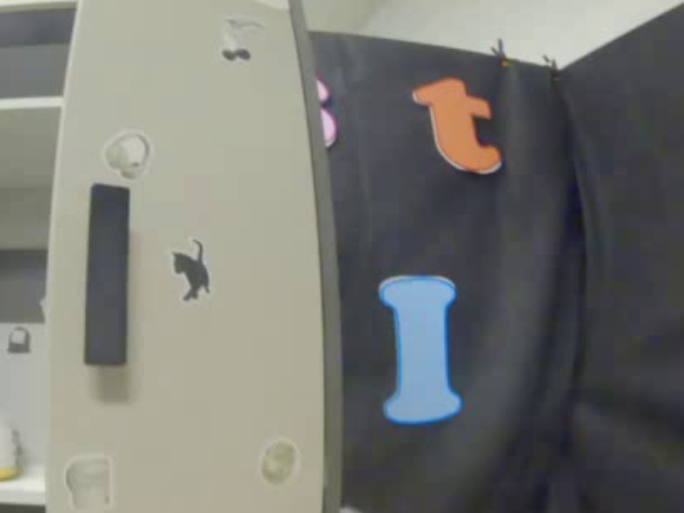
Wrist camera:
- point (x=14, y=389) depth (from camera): 62.8 centimeters
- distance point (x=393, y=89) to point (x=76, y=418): 111.4 centimeters
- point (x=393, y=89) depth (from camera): 121.4 centimeters
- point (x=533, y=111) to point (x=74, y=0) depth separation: 74.1 centimeters
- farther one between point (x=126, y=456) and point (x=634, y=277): point (x=634, y=277)
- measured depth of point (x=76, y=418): 30.4 centimeters
